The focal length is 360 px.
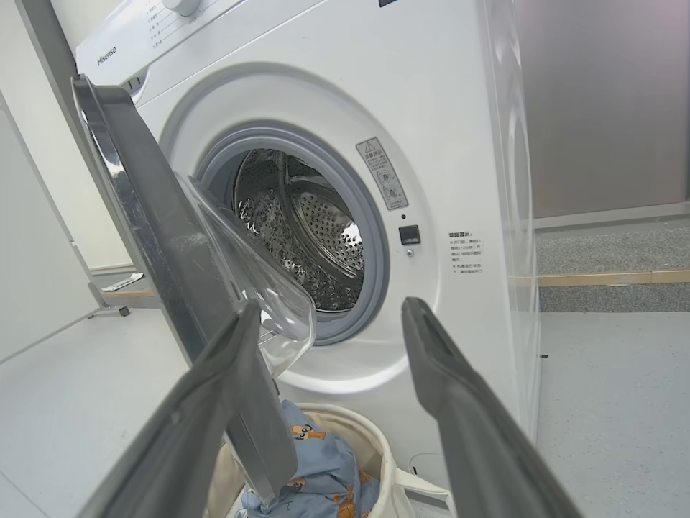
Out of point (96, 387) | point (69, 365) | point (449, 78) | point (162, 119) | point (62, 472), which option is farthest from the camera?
point (69, 365)

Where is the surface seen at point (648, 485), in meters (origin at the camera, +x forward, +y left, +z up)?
(0.550, -0.480, -0.357)

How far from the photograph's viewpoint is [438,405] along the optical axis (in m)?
0.082

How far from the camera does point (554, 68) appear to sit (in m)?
1.021

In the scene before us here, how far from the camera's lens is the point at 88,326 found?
2006mm

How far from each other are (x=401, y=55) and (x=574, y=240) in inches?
41.56

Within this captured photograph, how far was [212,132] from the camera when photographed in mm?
494

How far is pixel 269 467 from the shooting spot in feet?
0.828

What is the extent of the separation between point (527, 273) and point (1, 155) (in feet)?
7.718

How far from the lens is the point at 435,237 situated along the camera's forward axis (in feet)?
1.346

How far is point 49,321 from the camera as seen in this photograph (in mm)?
1842

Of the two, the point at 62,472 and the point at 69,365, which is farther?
the point at 69,365

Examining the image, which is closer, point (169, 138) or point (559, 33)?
point (169, 138)

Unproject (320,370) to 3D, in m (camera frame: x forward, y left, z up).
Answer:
(0.606, 0.043, -0.191)

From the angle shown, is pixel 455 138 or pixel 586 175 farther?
pixel 586 175

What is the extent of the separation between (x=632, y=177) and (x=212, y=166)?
1.193 metres

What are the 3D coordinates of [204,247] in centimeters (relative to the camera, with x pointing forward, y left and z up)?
(21.9, 8.9, 0.7)

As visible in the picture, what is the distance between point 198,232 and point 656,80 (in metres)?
1.266

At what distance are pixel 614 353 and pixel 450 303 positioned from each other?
66.7cm

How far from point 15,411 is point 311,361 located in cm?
145.6

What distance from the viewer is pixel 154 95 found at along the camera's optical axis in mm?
494

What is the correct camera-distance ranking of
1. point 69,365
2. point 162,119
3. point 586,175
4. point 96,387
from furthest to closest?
point 69,365 > point 96,387 > point 586,175 > point 162,119

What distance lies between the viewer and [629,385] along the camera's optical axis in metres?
0.731
